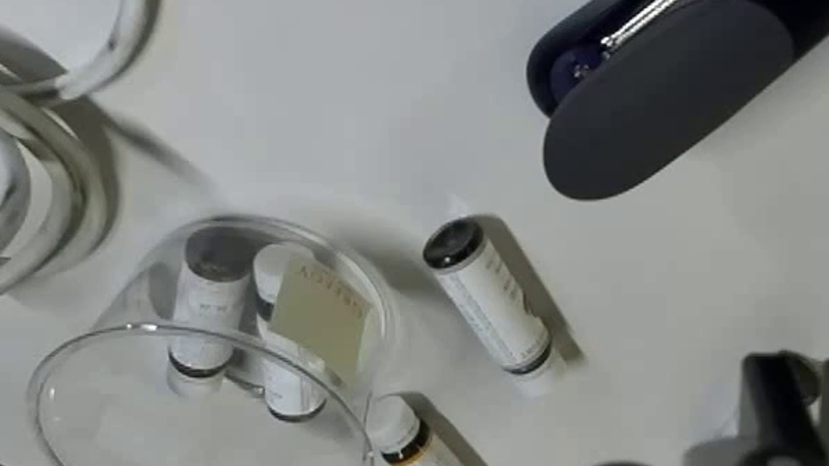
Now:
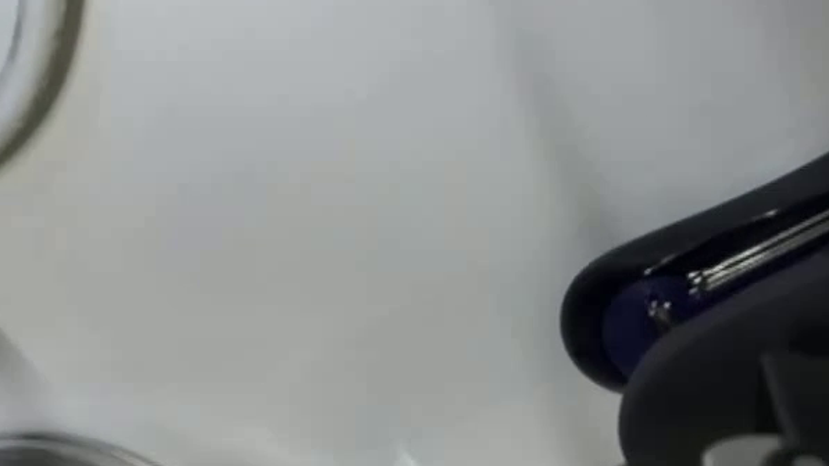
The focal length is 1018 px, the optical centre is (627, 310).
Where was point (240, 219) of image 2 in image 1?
[297, 55]
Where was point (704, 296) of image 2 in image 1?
[609, 57]
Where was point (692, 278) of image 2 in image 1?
[605, 42]
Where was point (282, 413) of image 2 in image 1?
[366, 181]
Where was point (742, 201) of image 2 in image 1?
out of view
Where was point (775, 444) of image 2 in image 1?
on the gripper
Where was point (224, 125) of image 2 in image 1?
out of view
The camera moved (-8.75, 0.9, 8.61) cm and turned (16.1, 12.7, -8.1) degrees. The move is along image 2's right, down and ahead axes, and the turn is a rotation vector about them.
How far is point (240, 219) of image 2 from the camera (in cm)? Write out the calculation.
Match in image 1: (297, 55)
Lens distortion: small
Without the rotation = (297, 55) rotated by (-16.1, -12.7, 8.1) degrees = (65, 273)
Shift in x = 65 - 240 = -175 px
Pixels from centre = 65 - 627 = -562 px
Depth = (focal length · move right - pixels from centre · move ahead) / shift = (1018 · (-8.75) - (-562) · 8.61) / (-175) = (-8907.5 - (-4838.82)) / (-175) = -4068.68 / (-175) = 23.2 cm
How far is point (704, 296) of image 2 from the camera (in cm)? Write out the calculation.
Match in image 1: (609, 57)
Lens distortion: small
Without the rotation = (609, 57) rotated by (-16.1, -12.7, 8.1) degrees = (398, 330)
Shift in x = 398 - 704 = -306 px
Pixels from centre = 398 - 627 = -229 px
Depth = (focal length · move right - pixels from centre · move ahead) / shift = (1018 · (-8.75) - (-229) · 8.61) / (-306) = (-8907.5 - (-1971.69)) / (-306) = -6935.81 / (-306) = 22.7 cm
